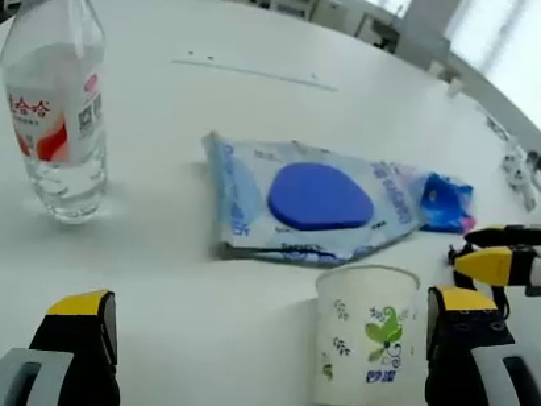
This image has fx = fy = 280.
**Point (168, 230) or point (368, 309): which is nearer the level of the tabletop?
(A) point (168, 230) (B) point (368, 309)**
(A)

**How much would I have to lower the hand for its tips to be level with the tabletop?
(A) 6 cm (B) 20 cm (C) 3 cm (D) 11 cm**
(A)

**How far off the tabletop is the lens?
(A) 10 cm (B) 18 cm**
(B)

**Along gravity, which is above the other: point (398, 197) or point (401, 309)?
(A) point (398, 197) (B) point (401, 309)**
(B)

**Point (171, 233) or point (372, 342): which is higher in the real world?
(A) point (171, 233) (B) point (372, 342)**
(B)

